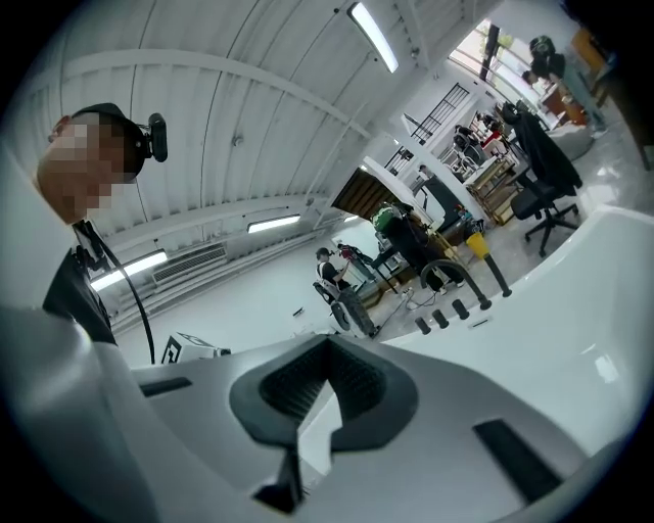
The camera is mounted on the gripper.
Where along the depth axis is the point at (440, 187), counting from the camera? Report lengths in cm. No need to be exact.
About 239 cm.
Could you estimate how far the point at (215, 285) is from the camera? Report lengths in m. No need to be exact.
About 2.57 m.
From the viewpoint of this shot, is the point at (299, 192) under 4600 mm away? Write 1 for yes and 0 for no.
1
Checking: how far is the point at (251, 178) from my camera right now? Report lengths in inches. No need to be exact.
About 74 in.
